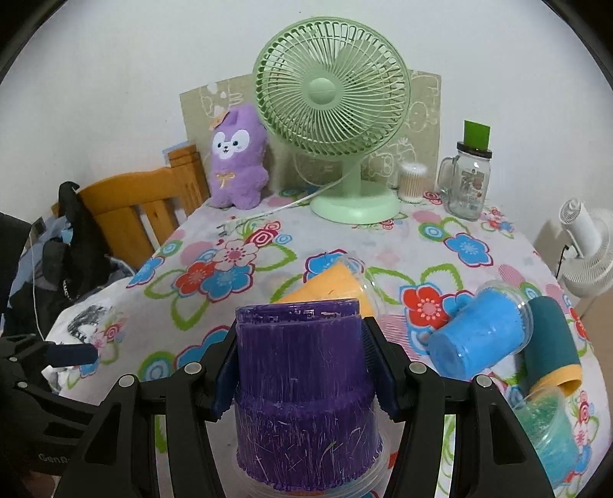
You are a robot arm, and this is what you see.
Quick one: depth of the spot at (197, 222) (inches)? Format: JSON
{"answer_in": 17.8}
what depth is the spot at (347, 189) at
(in inches) Format: JSON
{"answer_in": 16.4}
What depth would a depth sensor at the camera report for the spot at (374, 356) (inches)? Format: JSON
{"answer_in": 3.4}
Tell me the distance from the viewpoint to the spot at (227, 275). (in inches) Format: JSON
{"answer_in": 12.1}
From the camera's point of view, which is nearer: the spot at (284, 358) or the spot at (215, 79)? Format: JSON
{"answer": "spot at (284, 358)"}
what is distance between the spot at (374, 356) and the spot at (215, 79)
(in inches) Format: JSON
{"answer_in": 23.4}
